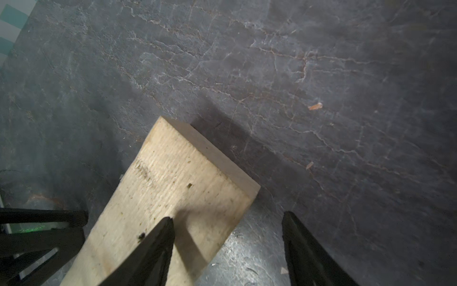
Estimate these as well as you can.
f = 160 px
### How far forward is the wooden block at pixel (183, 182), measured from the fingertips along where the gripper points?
11 millimeters

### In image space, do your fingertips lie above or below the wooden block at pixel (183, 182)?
below

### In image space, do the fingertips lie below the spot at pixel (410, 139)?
yes

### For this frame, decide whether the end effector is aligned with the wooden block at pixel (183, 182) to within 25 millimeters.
no

